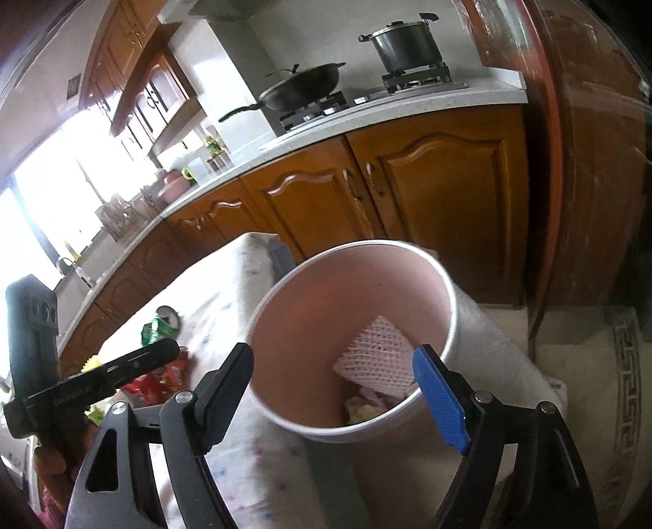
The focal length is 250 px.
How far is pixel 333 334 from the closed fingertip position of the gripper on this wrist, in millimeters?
206

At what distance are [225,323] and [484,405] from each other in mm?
313

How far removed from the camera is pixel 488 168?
0.468 metres

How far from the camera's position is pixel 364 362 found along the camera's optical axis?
32.6 centimetres

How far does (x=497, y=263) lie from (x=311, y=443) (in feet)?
2.384

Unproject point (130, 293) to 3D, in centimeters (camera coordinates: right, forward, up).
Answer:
(-120.7, 115.7, -8.3)

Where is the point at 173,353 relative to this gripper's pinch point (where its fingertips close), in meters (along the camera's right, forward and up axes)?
(-0.119, 0.026, -0.019)

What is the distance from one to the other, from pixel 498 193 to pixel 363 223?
16.46 inches

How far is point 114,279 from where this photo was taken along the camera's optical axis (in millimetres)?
1085

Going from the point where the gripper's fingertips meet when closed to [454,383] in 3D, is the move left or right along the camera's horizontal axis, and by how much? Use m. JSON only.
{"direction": "right", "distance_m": 0.045}

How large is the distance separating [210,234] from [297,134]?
790 millimetres

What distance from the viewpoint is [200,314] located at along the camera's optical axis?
364 millimetres

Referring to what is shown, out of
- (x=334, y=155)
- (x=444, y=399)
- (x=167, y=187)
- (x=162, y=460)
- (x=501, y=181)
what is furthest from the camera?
(x=167, y=187)

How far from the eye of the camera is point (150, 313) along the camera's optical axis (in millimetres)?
485

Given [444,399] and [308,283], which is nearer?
[444,399]

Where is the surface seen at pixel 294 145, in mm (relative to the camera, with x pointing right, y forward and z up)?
(-105, 638, 383)

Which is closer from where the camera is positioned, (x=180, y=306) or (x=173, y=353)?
(x=173, y=353)

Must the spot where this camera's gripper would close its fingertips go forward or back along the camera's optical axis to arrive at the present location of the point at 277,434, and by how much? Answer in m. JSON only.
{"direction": "forward", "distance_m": 0.057}

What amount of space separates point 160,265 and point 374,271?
153.1cm

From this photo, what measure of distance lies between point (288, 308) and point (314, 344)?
2.51 inches

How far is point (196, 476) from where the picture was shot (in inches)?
1.65

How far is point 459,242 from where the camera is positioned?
0.670 meters

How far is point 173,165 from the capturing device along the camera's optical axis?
1.738 metres

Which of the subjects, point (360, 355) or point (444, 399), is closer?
point (444, 399)

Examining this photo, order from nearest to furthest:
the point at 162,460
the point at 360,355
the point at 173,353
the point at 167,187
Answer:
the point at 173,353 → the point at 162,460 → the point at 360,355 → the point at 167,187

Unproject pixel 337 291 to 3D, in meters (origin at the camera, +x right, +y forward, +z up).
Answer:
(0.008, 0.309, -0.014)

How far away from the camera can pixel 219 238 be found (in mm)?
1196
